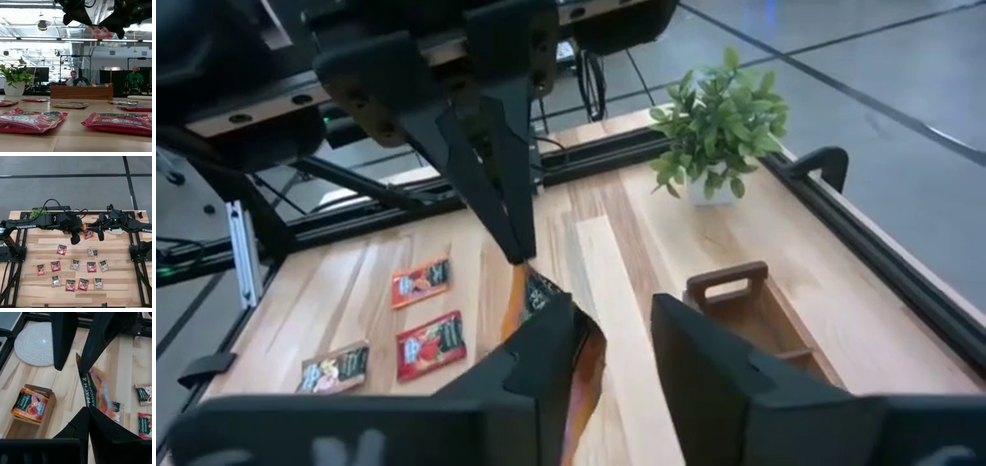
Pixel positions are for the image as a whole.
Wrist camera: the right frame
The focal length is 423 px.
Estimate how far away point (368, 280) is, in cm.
56.3
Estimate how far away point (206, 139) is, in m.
0.141
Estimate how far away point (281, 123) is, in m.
0.161
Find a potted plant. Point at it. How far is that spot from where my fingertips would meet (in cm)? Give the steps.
Where the fingertips would meet: at (614, 307), depth: about 10.9 cm
Potted plant: at (721, 123), depth: about 44.1 cm
Forward = object depth - fingertip depth = 44.1 - 10.9 = 33.2 cm
Right of the fingertips: about 14.4 cm
Down from the fingertips: about -13.7 cm
Total distance = sqrt(forward^2 + right^2 + down^2) = sqrt(33.2^2 + 14.4^2 + (-13.7)^2) = 38.7 cm
